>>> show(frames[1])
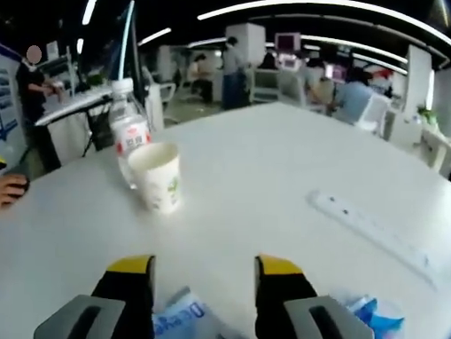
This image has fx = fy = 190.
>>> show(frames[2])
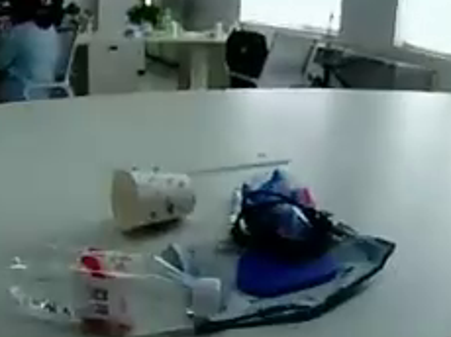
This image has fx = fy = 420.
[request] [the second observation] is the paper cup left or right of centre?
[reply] left
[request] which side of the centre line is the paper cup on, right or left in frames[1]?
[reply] left
